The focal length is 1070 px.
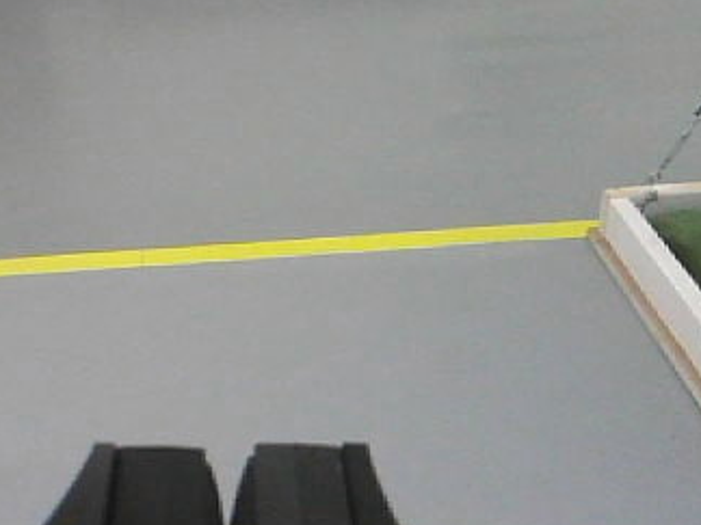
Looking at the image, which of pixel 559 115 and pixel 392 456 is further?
pixel 559 115

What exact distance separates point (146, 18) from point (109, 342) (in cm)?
136.9

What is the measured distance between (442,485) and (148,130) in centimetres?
111.2

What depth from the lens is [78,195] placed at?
6.362 ft

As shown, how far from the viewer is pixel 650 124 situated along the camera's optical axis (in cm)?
218.0

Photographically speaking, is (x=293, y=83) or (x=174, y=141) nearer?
(x=174, y=141)

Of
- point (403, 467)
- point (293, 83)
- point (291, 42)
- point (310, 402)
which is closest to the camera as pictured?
point (403, 467)

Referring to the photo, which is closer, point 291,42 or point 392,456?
point 392,456

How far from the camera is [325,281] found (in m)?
1.71

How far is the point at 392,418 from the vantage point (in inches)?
56.67

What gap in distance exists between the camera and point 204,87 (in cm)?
234.5

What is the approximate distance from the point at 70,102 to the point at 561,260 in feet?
3.69

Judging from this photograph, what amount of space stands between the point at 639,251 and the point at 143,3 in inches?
64.54

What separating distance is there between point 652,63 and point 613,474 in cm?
131.5

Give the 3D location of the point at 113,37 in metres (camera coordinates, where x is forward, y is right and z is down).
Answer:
(2.589, -0.583, -0.556)

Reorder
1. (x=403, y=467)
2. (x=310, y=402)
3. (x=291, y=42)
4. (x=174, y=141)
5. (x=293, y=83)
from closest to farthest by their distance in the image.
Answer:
(x=403, y=467)
(x=310, y=402)
(x=174, y=141)
(x=293, y=83)
(x=291, y=42)

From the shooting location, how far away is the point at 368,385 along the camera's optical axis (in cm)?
149.5

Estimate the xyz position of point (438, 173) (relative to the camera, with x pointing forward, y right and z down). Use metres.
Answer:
(2.005, 0.160, -0.164)

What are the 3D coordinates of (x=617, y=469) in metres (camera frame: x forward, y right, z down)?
(1.369, 0.324, 0.255)

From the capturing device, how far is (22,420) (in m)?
1.42

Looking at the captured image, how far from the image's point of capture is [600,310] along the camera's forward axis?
1652 millimetres

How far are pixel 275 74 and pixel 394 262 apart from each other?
31.72 inches

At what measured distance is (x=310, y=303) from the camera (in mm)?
1654
